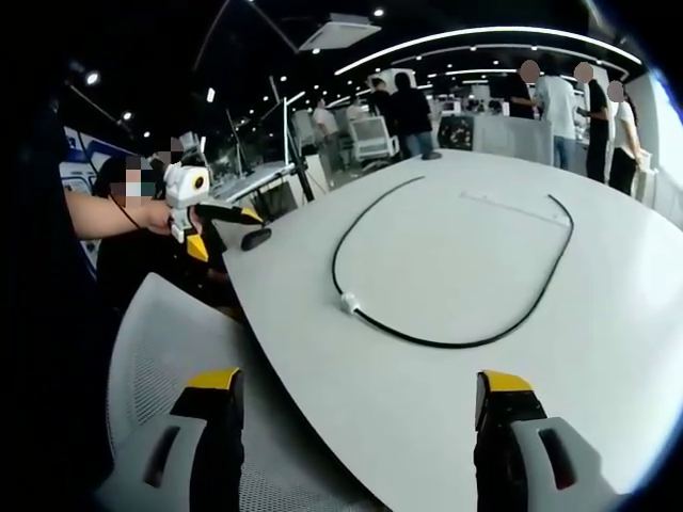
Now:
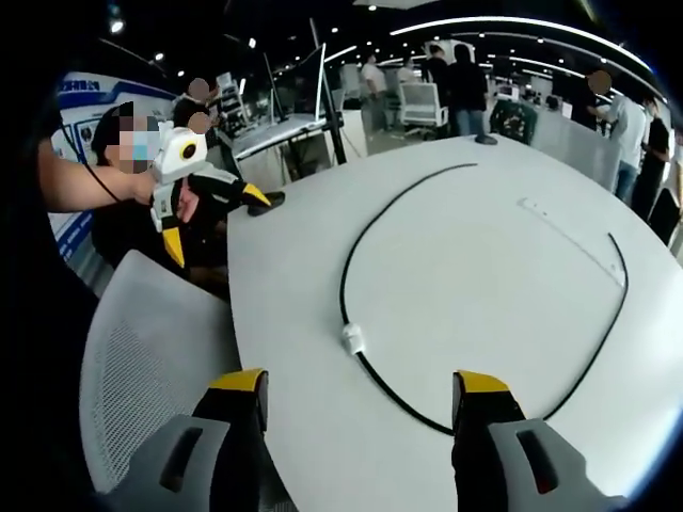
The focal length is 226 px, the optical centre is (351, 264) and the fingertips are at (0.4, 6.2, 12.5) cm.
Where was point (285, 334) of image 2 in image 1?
[295, 315]
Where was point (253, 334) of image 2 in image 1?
[267, 324]
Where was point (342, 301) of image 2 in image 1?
[335, 282]
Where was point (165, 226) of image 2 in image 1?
[188, 234]
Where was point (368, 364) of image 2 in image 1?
[365, 314]
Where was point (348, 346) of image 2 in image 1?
[347, 309]
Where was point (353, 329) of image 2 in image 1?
[348, 295]
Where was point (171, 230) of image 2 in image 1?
[194, 236]
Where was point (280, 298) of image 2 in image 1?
[284, 294]
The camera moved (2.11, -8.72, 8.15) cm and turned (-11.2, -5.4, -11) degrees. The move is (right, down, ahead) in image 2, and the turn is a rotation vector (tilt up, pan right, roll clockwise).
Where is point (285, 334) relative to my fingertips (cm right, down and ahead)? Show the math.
In image 1: (295, 315)
Lens distortion: small
With the camera's turn undone = (295, 315) rotated by (11.2, 5.4, 11) degrees = (314, 261)
Shift in y = 261 − 334 = -73 px
Pixels from centre = 261 − 264 = -3 px
Depth = (focal length × move down − pixels from centre × move ahead) ÷ shift = (226 × (-8.72) − (-3) × 8.15) ÷ (-73) = (-1970.72 − (-24.45)) ÷ (-73) = -1946.27 ÷ (-73) = 26.7 cm
Right of the camera ≈ -8.3 cm
Down from the camera ≈ 8.8 cm
From the fingertips = (right, down, depth) − fingertips = (-8.3, 8.8, 26.7) − (0.4, 6.2, 12.5) = (-8.7, 2.6, 14.2) cm
Between the fingers? no
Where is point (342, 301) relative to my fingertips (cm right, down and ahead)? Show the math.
In image 1: (335, 282)
Lens distortion: small
With the camera's turn undone = (335, 282) rotated by (11.2, 5.4, 11) degrees = (357, 237)
Shift in y = 237 − 301 = -64 px
Pixels from centre = 237 − 264 = -27 px
Depth = (focal length × move down − pixels from centre × move ahead) ÷ shift = (226 × (-8.72) − (-27) × 8.15) ÷ (-64) = (-1970.72 − (-220.05)) ÷ (-64) = -1750.67 ÷ (-64) = 27.4 cm
Right of the camera = (x − centre x) × depth ÷ focal length = (342 − 351) × 27.4 ÷ 226 = -1.1 cm
Down from the camera = (y − centre y) × depth ÷ focal length = (301 − 264) × 27.4 ÷ 226 = 4.5 cm
From the fingertips = (right, down, depth) − fingertips = (-1.1, 4.5, 27.4) − (0.4, 6.2, 12.5) = (-1.5, -1.7, 14.9) cm
Between the fingers? no
